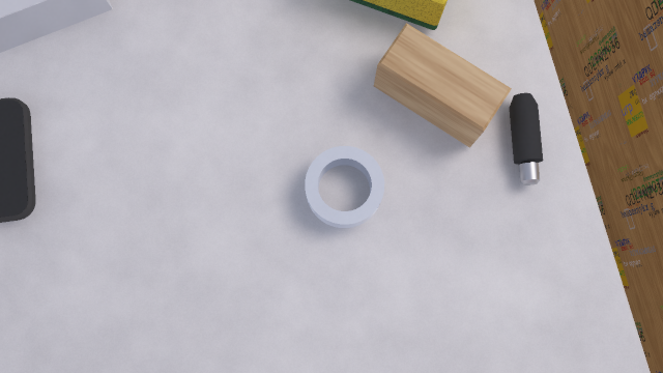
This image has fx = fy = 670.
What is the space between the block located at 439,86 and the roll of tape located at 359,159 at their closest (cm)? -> 4
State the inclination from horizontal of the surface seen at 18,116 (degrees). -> 2
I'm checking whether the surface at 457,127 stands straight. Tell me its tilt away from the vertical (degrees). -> 0
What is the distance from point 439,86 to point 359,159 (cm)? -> 6
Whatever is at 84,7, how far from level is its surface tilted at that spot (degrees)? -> 90
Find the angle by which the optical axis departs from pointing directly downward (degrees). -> 10
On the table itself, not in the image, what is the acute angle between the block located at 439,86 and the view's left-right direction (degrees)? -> 34
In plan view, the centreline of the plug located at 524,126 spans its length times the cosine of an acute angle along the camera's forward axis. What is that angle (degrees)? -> 2
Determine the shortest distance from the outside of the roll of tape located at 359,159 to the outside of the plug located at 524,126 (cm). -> 8
